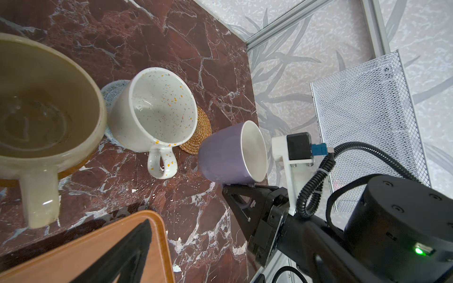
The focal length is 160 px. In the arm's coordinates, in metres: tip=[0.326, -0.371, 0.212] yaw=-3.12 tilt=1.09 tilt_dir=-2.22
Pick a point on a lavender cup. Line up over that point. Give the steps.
Lavender cup: at (220, 157)
Where the gripper would land: (110, 212)
Offset right in the image ≈ 0.081 m
Offset up in the image ≈ 0.067 m
Image right, in the arm's axes = (cos(yaw), sin(yaw)) = (cos(-3.12), sin(-3.12)) = (-1.000, -0.022)
Image up, in the arm's axes = (-sin(yaw), cos(yaw)) = (0.022, -1.000)
Move = offset right · image right + offset up · image up = 0.081 · (-1.000, -0.022) + 0.067 · (0.022, -1.000) = (-0.080, -0.069) m
New position = tip + move = (0.326, -0.371) + (-0.080, -0.069) = (0.246, -0.440) m
Distance to move = √((-0.080)² + (-0.069)²) = 0.106 m
Lined up before moving (within 0.02 m)? 0.106 ≥ 0.02, so no
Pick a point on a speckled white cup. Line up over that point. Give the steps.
Speckled white cup: at (151, 112)
Where the gripper would land: (110, 212)
Offset right in the image ≈ 0.027 m
Offset up in the image ≈ 0.144 m
Image right, in the arm's axes = (cos(yaw), sin(yaw)) = (cos(-3.12), sin(-3.12)) = (-1.000, -0.022)
Image up, in the arm's axes = (-sin(yaw), cos(yaw)) = (0.022, -1.000)
Move = offset right · image right + offset up · image up = 0.027 · (-1.000, -0.022) + 0.144 · (0.022, -1.000) = (-0.024, -0.145) m
New position = tip + move = (0.326, -0.371) + (-0.024, -0.145) = (0.302, -0.516) m
Distance to move = √((-0.024)² + (-0.145)²) = 0.147 m
Lined up before moving (within 0.02 m)? 0.147 ≥ 0.02, so no
